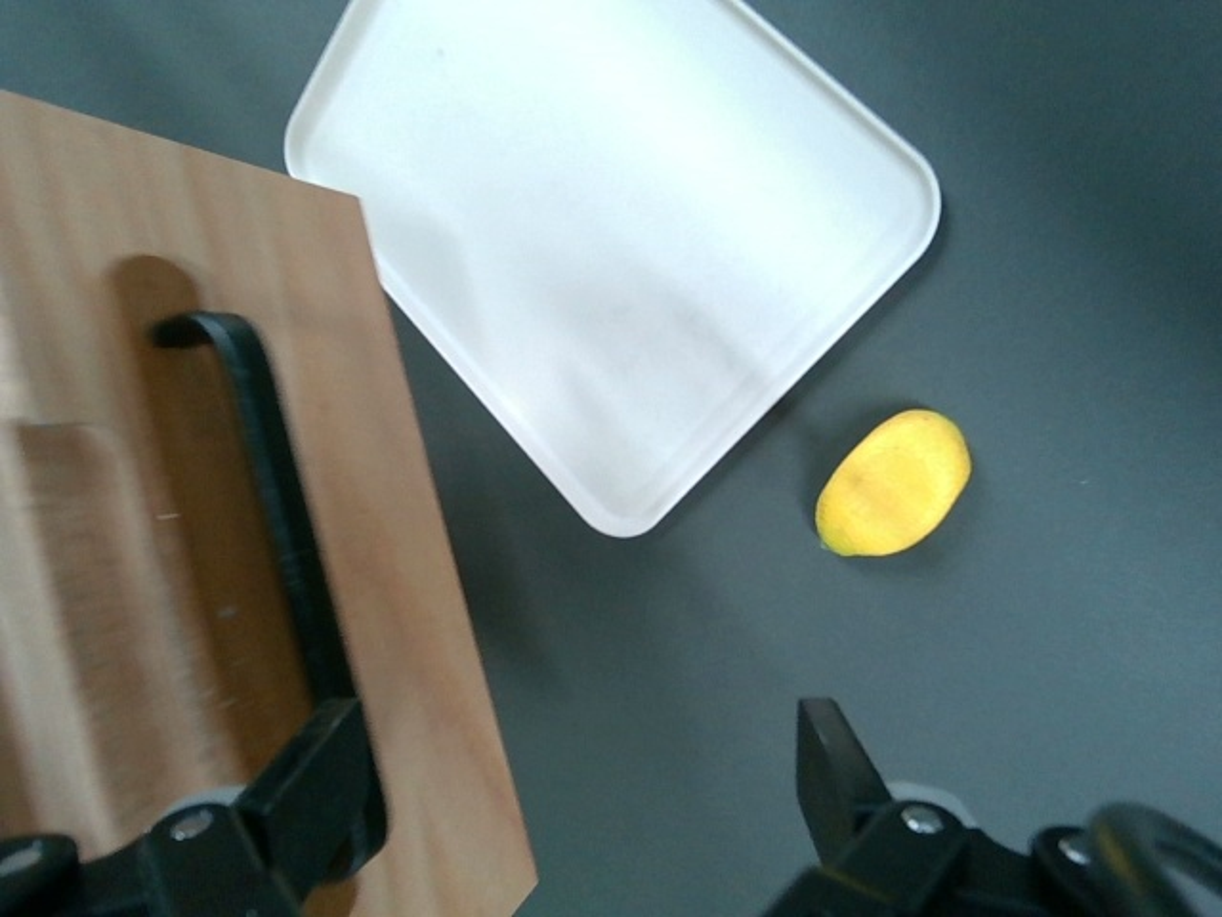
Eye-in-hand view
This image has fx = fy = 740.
Edge to edge, how wide is the yellow lemon? (in millimetres) Format: JSON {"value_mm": 55}
Please estimate the real-world length of the yellow lemon, taking its longest visible dimension. (in millimetres) Format: JSON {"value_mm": 86}
Depth check: which is nearer the camera, the pale tray or the yellow lemon? Format: JSON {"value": "yellow lemon"}
Distance between the yellow lemon at (892, 482) and the pale tray at (611, 230) please
(in millimetres) Format: JSON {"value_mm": 214}
